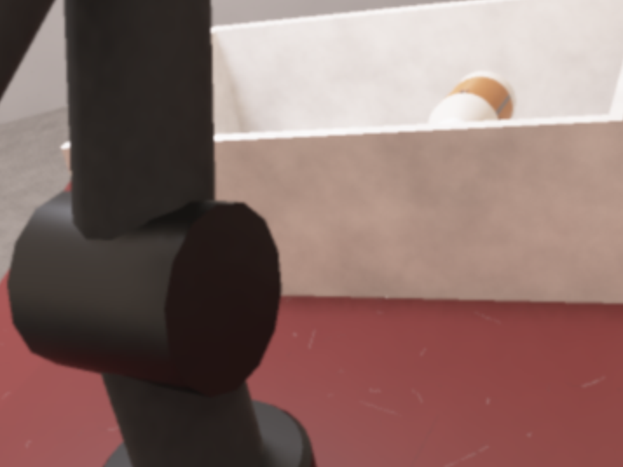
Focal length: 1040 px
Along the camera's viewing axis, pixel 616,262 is 62.9 centimeters out.
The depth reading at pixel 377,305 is 69.2 centimeters.
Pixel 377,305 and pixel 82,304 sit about 28.7 centimeters from each other.
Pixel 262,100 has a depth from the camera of 95.2 centimeters.
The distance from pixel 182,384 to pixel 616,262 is 30.7 centimeters.
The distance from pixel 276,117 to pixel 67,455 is 43.4 centimeters.
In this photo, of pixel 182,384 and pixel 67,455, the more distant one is pixel 67,455.
